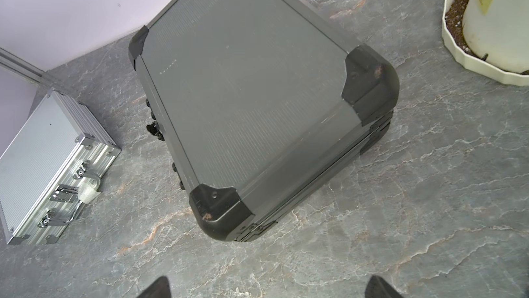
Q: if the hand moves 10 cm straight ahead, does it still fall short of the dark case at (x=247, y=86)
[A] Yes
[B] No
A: A
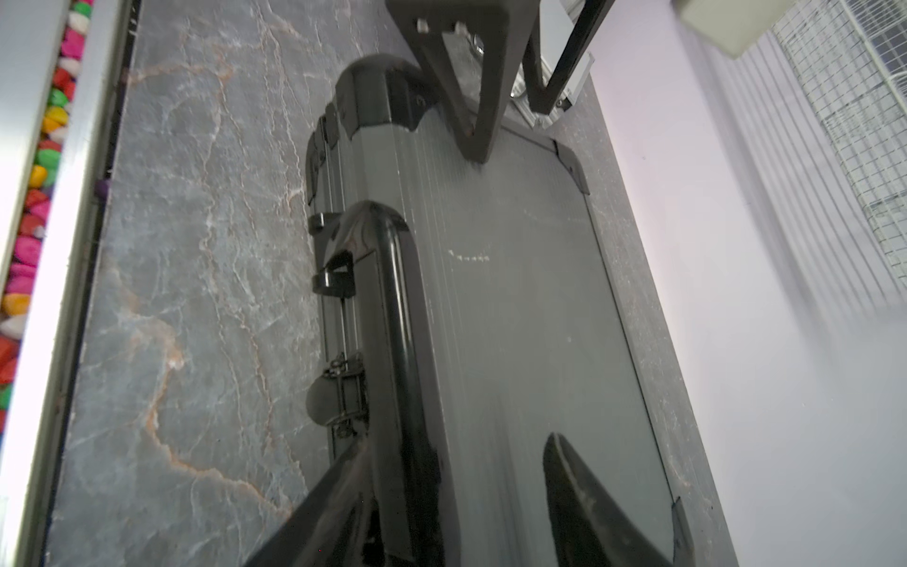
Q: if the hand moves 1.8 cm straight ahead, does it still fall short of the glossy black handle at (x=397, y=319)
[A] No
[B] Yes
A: B
